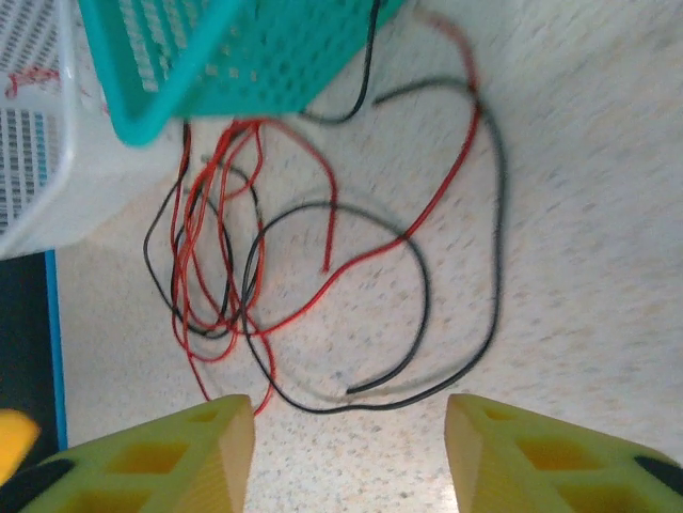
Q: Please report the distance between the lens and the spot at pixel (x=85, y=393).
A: 52.9 cm.
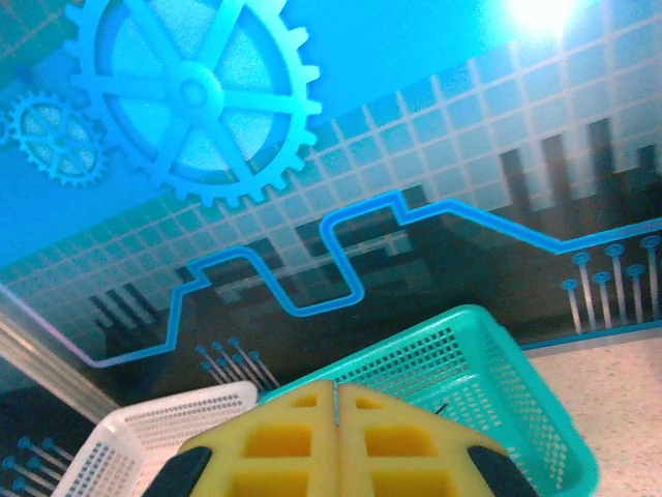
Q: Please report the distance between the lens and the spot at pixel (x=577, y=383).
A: 50.6 cm.
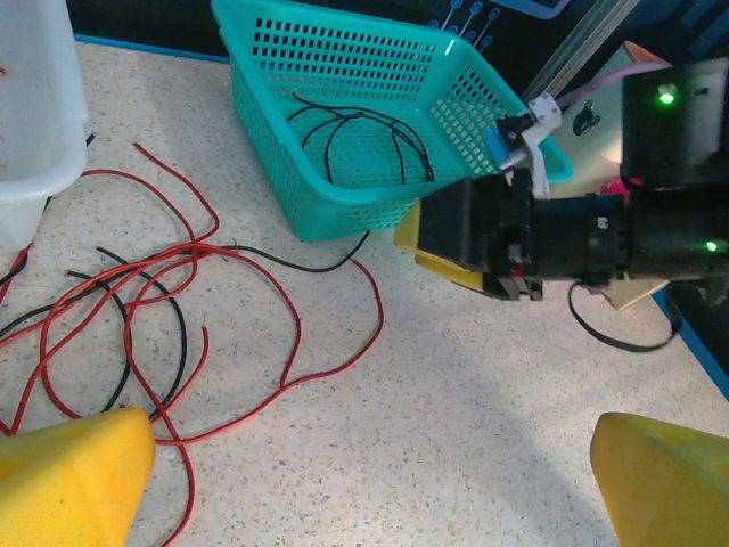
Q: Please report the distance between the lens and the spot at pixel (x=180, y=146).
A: 42.1 cm.
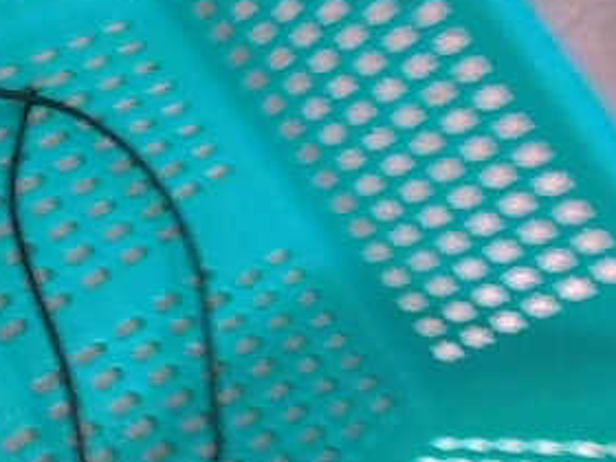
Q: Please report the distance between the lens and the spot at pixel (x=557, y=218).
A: 26.1 cm.
